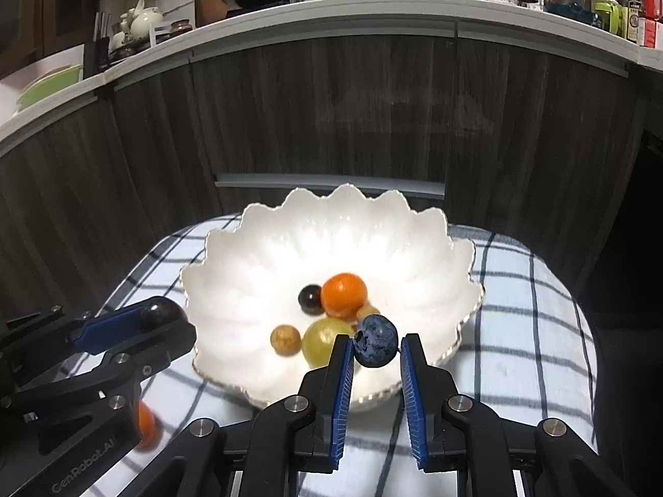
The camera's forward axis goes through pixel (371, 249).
Q: Assuming the axes x right, y down, z forward, what is the location of the blueberry in centimeters relative to the camera?
A: (0.0, 3.1, 11.5)
Q: I need the 3D location of the green grape in the camera's coordinate frame (x right, y down, z forward). What is it in centimeters?
A: (-4.0, 6.4, 23.5)
